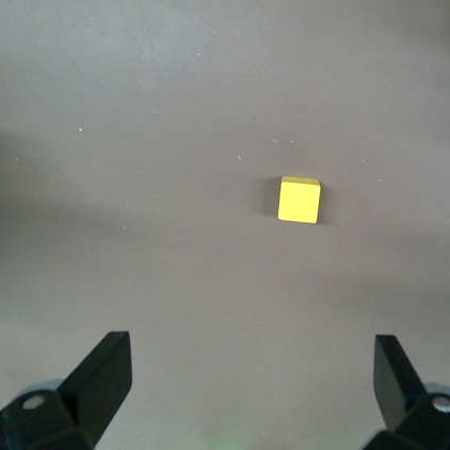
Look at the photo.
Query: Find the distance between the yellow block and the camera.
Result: I'd say 527 millimetres.
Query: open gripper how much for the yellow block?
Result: The yellow block: about 49 millimetres.
